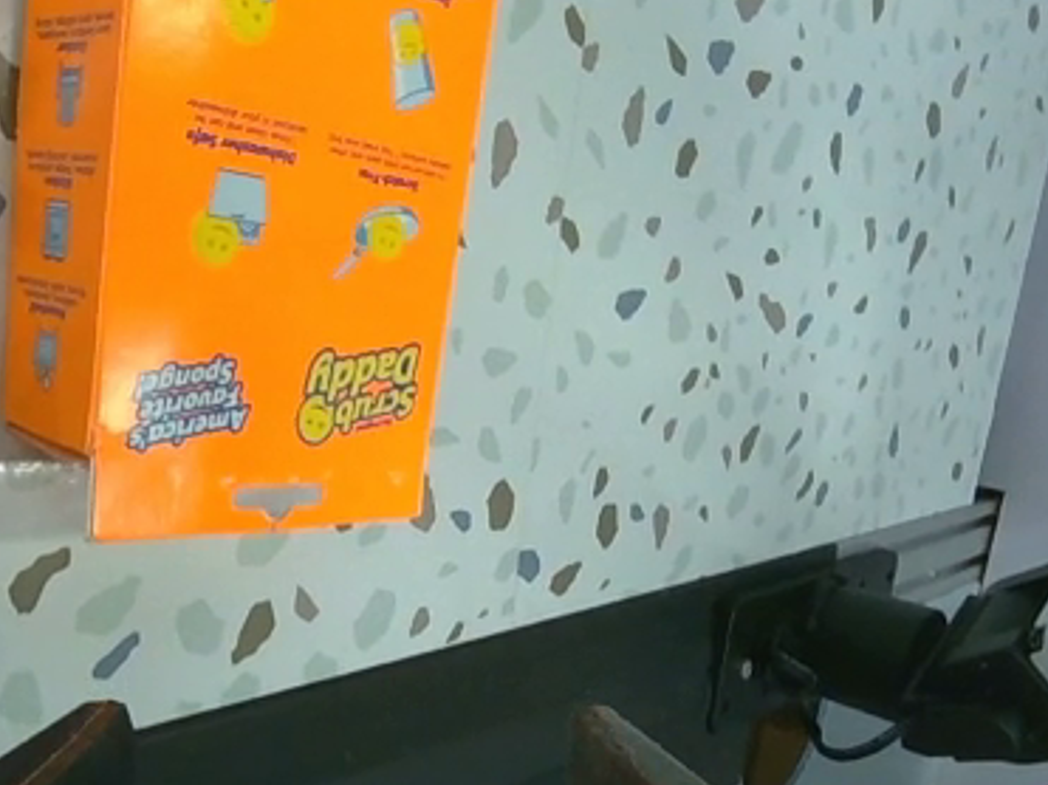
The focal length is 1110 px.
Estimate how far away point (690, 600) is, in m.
0.507
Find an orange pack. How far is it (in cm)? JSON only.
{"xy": [261, 35], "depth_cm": 22.7}
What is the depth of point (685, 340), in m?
0.454
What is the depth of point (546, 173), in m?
0.367
